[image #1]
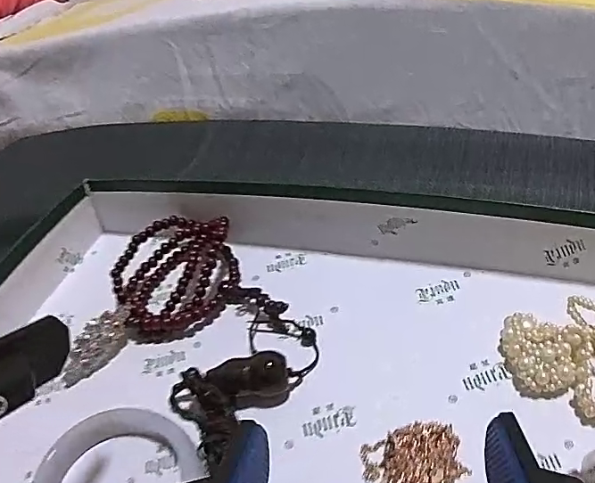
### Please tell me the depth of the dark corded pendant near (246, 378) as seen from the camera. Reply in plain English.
18.9 cm, roughly.

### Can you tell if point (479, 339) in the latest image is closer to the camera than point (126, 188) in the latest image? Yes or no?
Yes

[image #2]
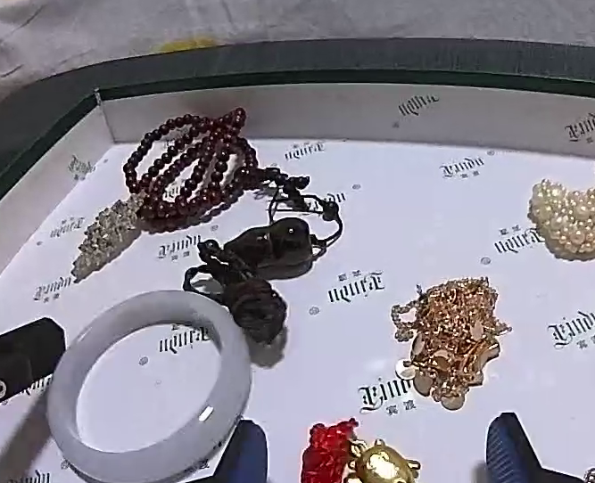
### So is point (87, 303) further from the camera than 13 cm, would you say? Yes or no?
Yes

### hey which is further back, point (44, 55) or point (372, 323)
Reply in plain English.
Farther: point (44, 55)

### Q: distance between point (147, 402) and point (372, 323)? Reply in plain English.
About 7.4 cm, straight-line.

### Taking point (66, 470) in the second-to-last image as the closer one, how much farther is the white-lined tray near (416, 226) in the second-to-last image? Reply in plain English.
Something like 4.8 cm.

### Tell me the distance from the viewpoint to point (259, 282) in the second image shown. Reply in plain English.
Somewhere near 17.4 cm.

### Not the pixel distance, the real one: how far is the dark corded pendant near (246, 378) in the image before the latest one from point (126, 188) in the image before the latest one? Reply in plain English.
Estimated: 14.3 cm.

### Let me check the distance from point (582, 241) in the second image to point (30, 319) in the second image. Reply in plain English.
Just about 21.0 cm.

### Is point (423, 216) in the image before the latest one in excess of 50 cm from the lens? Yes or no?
No

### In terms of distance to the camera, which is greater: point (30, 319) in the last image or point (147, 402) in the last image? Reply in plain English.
That would be point (30, 319) in the last image.

